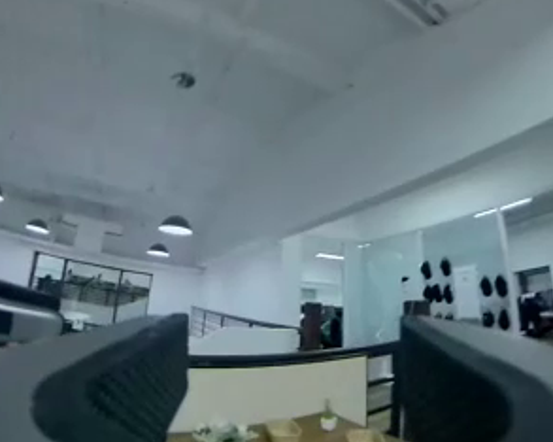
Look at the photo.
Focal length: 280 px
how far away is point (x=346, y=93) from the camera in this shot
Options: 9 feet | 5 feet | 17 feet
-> 9 feet
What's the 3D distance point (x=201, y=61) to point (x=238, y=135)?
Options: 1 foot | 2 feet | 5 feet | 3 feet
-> 5 feet
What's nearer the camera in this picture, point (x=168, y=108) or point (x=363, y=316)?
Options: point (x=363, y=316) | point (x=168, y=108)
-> point (x=168, y=108)
